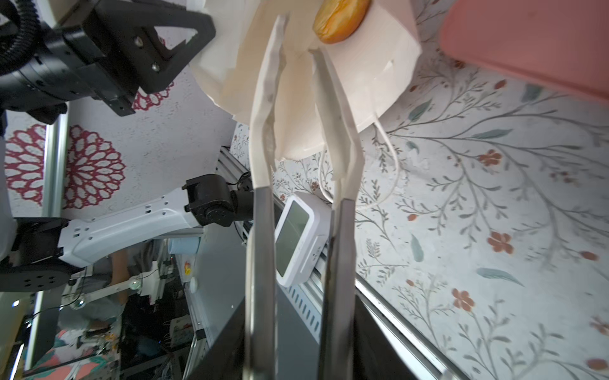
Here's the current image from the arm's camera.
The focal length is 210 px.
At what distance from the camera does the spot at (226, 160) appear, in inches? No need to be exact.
27 in
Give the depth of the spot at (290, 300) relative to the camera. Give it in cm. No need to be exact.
39 cm
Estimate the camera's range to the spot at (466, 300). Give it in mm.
208 mm
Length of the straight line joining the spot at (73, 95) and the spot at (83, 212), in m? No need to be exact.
0.56 m
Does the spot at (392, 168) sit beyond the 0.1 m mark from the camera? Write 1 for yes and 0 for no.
1
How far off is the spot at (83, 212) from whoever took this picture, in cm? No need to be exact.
57 cm
